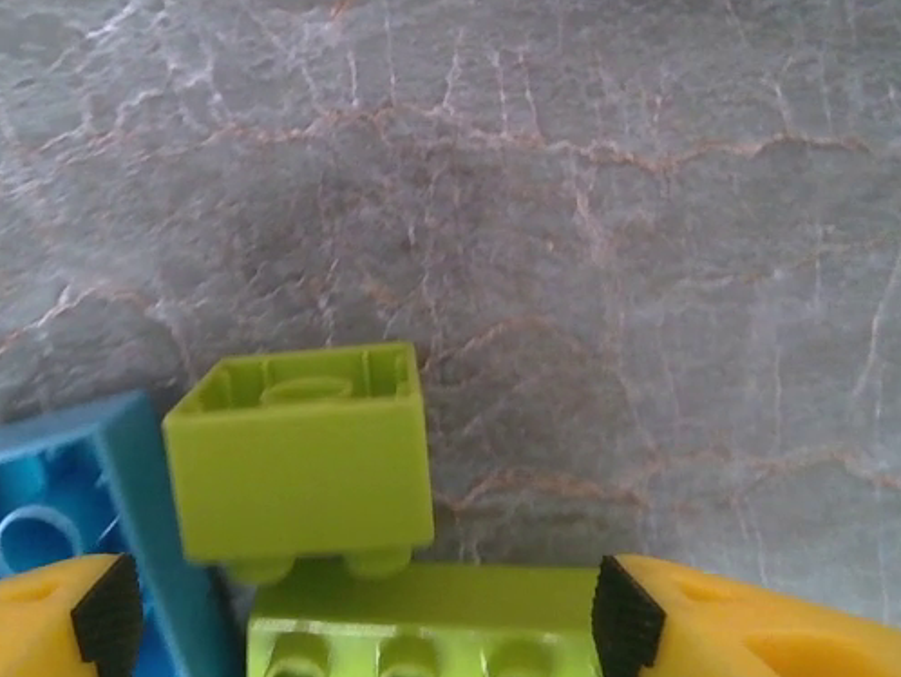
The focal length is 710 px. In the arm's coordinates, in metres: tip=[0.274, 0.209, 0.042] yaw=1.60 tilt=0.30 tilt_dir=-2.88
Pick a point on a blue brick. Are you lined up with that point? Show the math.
Blue brick: pixel (49, 527)
Going straight down, the gripper lands at: (366, 587)
Offset right in the picture ~ -0.047 m
Offset up in the picture ~ 0.003 m
Picture right, in the arm's axes = (cos(yaw), sin(yaw)) = (cos(1.60), sin(1.60)) = (-0.029, 1.000)
Picture up, in the arm's axes = (-sin(yaw), cos(yaw)) = (-1.000, -0.029)
Move = offset right * picture right + offset up * picture up = -0.047 * (-0.029, 1.000) + 0.003 * (-1.000, -0.029) = (-0.002, -0.047) m
New position = tip + move = (0.274, 0.209) + (-0.002, -0.047) = (0.272, 0.162) m
Distance to move = sqrt((-0.002)**2 + (-0.047)**2) = 0.047 m
Lined up (within 0.02 m)? 0.047 >= 0.02, so no
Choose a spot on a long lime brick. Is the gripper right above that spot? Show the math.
Long lime brick: pixel (411, 672)
Going straight down, the gripper lands at: (366, 587)
Offset right in the picture ~ 0.006 m
Offset up in the picture ~ -0.016 m
Picture right, in the arm's axes = (cos(yaw), sin(yaw)) = (cos(1.60), sin(1.60)) = (-0.029, 1.000)
Picture up, in the arm's axes = (-sin(yaw), cos(yaw)) = (-1.000, -0.029)
Move = offset right * picture right + offset up * picture up = 0.006 * (-0.029, 1.000) + (-0.016) * (-1.000, -0.029) = (0.016, 0.006) m
New position = tip + move = (0.274, 0.209) + (0.016, 0.006) = (0.290, 0.215) m
Distance to move = sqrt(0.016**2 + 0.006**2) = 0.017 m
Lined up (within 0.02 m)? 0.017 < 0.02, so yes
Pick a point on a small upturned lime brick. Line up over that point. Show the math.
Small upturned lime brick: pixel (303, 455)
Going straight down, the gripper lands at: (366, 587)
Offset right in the picture ~ -0.007 m
Offset up in the picture ~ 0.019 m
Picture right, in the arm's axes = (cos(yaw), sin(yaw)) = (cos(1.60), sin(1.60)) = (-0.029, 1.000)
Picture up, in the arm's axes = (-sin(yaw), cos(yaw)) = (-1.000, -0.029)
Move = offset right * picture right + offset up * picture up = -0.007 * (-0.029, 1.000) + 0.019 * (-1.000, -0.029) = (-0.019, -0.008) m
New position = tip + move = (0.274, 0.209) + (-0.019, -0.008) = (0.255, 0.201) m
Distance to move = sqrt((-0.019)**2 + (-0.008)**2) = 0.021 m
Lined up before the move (within 0.02 m)? 0.021 >= 0.02, so no
